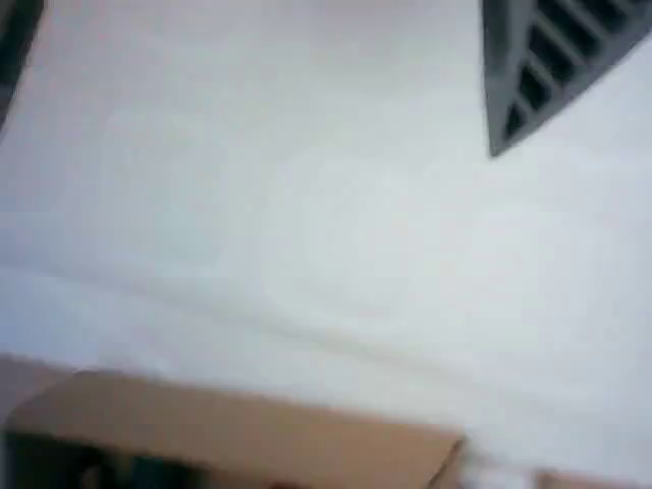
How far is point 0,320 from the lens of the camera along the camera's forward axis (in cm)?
23.5

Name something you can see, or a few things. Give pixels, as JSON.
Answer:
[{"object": "box", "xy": [235, 439]}]
